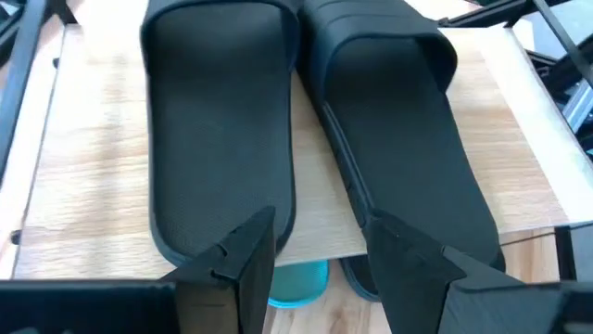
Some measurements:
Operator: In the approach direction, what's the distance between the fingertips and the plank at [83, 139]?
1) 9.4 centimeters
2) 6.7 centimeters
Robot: 1
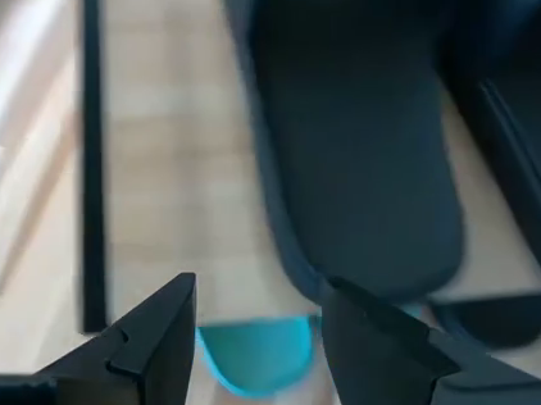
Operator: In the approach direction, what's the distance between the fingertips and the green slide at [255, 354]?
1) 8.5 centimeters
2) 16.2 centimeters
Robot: 2
